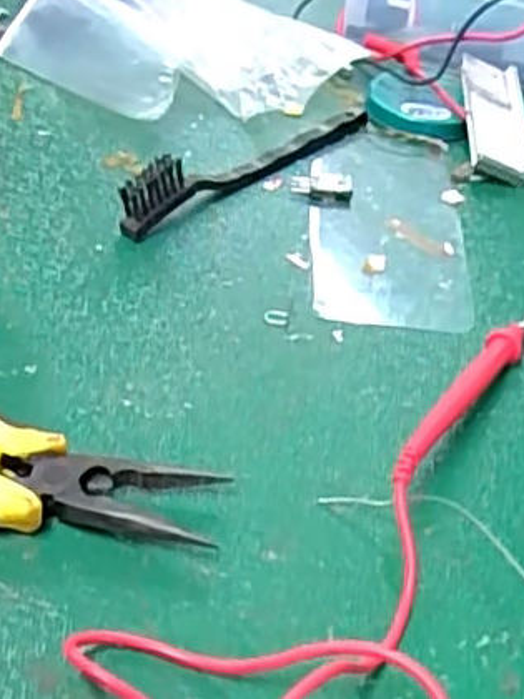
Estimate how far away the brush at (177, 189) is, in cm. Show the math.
Edges: (120, 231), (364, 110)
True span across the line of sight ≈ 13.5 cm
Apparent span = √((364 − 120)² + (231 − 110)²) = 272 px
Focal length ≈ 990 px
Depth = focal length × true span ÷ apparent span = 990 × 13.5 ÷ 272 = 49.1 cm
